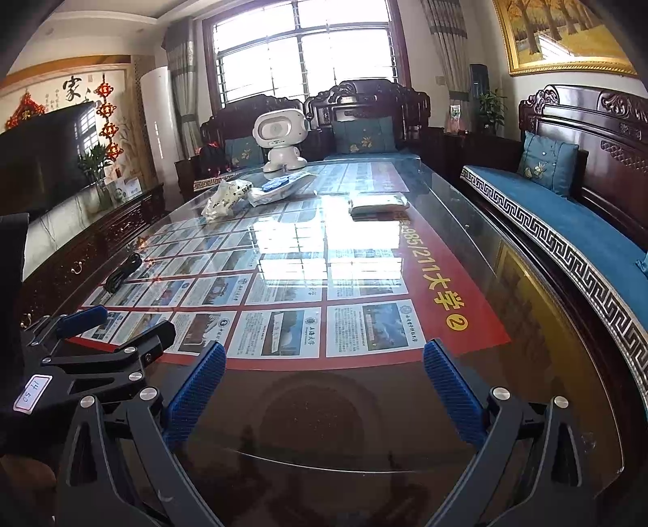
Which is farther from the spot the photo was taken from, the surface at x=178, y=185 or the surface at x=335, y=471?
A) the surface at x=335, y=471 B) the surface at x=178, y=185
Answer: B
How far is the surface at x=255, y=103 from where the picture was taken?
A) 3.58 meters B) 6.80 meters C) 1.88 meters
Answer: C
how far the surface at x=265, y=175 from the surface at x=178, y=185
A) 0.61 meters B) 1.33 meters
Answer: B
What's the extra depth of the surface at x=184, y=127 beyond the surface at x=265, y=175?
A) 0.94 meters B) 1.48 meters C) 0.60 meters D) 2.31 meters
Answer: A
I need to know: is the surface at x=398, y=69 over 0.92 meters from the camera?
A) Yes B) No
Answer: A
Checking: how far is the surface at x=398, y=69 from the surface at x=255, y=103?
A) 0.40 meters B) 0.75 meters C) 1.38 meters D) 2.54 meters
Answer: C
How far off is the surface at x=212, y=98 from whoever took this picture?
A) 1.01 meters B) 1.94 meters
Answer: B
